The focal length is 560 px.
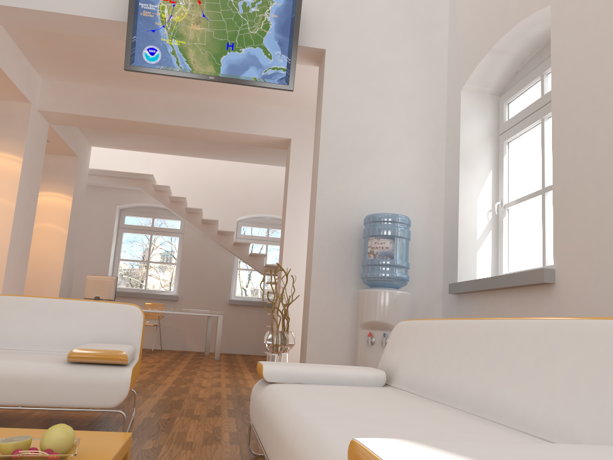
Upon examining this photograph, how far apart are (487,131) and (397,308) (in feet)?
5.60

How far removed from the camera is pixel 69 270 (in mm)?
8903

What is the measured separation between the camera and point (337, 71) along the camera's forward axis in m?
4.86

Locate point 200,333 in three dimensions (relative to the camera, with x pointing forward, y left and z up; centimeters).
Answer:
(1053, 199, -196)

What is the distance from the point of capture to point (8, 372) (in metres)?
2.47

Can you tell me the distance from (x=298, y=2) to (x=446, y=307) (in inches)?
110

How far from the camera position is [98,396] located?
8.30ft

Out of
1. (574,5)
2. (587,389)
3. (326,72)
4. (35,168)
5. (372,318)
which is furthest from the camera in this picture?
(35,168)

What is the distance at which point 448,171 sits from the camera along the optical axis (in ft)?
15.7

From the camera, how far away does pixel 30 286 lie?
8.41m

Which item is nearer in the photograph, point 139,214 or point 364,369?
point 364,369

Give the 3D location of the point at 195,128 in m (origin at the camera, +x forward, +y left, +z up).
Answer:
(7.12, 1.41, 1.30)

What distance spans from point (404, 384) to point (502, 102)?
3.15m

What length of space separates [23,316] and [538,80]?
12.5 feet

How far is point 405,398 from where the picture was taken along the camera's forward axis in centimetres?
194

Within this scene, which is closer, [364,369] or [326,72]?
[364,369]

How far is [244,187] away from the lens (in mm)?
11103

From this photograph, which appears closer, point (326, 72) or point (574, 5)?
point (574, 5)

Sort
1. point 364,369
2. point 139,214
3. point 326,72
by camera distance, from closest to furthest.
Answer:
point 364,369 → point 326,72 → point 139,214

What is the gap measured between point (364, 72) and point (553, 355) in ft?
12.7

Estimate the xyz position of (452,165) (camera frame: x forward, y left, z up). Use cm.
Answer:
(471, -123, 54)

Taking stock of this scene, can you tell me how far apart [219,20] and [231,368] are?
14.4 feet

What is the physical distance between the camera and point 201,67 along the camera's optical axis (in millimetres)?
4597
